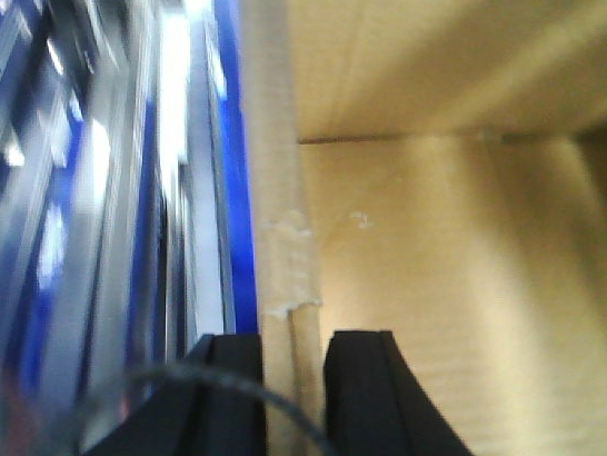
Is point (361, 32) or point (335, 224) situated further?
point (335, 224)

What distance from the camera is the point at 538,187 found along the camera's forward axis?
0.35 metres

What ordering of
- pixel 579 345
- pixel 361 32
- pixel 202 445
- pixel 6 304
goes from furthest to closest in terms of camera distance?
1. pixel 6 304
2. pixel 579 345
3. pixel 361 32
4. pixel 202 445

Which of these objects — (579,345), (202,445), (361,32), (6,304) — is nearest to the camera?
(202,445)

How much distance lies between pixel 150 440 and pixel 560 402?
27.7 centimetres

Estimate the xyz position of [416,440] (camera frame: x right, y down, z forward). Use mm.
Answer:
(15, 28, 75)

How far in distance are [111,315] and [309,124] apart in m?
0.20

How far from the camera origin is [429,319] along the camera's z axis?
299mm

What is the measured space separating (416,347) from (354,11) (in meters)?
0.17

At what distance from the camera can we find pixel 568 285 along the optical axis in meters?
0.32

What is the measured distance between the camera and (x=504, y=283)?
31.4 centimetres

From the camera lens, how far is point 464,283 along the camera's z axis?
31.0 centimetres

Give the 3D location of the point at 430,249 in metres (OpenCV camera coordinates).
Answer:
(0.073, 0.012, 0.317)

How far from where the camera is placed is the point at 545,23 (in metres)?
0.26

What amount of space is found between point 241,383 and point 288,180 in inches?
1.50

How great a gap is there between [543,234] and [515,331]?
0.218 feet

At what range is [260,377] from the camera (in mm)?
90

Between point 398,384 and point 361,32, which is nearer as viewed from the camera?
point 398,384

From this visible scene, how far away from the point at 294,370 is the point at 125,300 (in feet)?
1.09

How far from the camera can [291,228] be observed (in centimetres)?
10.1

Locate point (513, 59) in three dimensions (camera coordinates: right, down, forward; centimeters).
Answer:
(10.8, -8.7, 28.6)

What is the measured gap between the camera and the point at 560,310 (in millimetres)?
314

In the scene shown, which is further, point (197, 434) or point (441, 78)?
point (441, 78)
